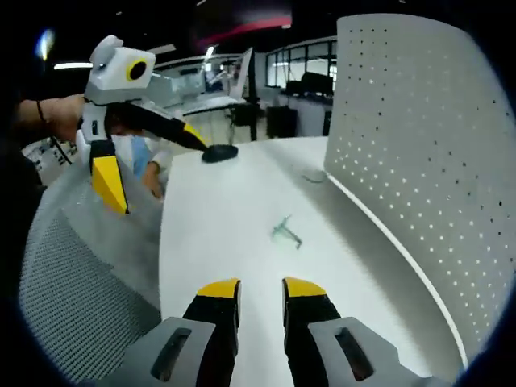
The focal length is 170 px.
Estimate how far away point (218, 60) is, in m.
3.96
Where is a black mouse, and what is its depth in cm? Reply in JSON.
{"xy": [215, 153], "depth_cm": 41.4}
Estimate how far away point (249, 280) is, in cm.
18.9
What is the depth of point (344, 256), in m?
0.21
